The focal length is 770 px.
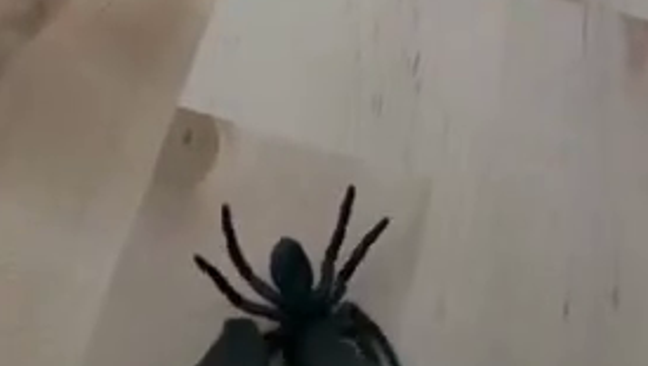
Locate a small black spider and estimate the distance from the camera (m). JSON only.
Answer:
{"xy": [293, 275], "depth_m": 0.114}

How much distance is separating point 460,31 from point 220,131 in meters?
0.047

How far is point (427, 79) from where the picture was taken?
13.4 centimetres

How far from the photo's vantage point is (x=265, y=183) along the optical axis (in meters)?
0.121

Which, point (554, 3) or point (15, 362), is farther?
point (554, 3)

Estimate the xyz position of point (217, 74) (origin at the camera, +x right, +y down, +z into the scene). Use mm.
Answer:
(-18, -18, 129)

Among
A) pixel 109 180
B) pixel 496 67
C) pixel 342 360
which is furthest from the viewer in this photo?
pixel 496 67

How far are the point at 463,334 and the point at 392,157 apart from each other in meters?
0.030

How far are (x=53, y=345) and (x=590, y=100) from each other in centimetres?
9.7

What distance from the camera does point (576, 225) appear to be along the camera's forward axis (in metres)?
0.127

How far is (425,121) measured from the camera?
13.1cm

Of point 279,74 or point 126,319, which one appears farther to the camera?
point 279,74

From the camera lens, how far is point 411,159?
12.7 centimetres

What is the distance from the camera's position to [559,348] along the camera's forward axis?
118mm

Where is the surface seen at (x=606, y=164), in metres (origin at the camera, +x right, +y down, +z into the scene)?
(0.046, -0.003, 0.133)

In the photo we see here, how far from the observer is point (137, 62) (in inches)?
5.00

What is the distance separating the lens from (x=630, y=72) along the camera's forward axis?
0.142m
